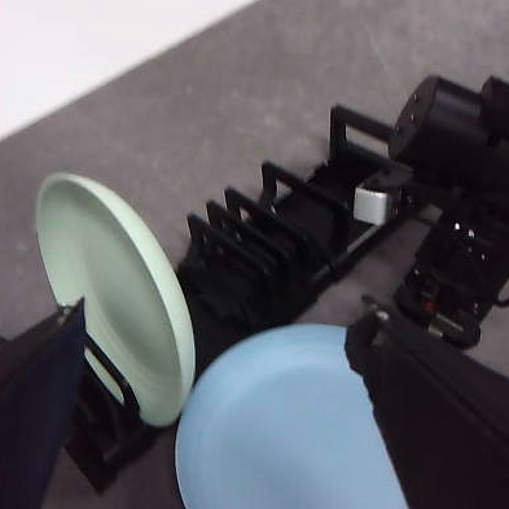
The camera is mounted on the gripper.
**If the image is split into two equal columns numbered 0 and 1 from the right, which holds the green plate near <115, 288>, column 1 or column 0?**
column 1

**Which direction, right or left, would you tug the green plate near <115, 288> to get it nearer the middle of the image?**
right

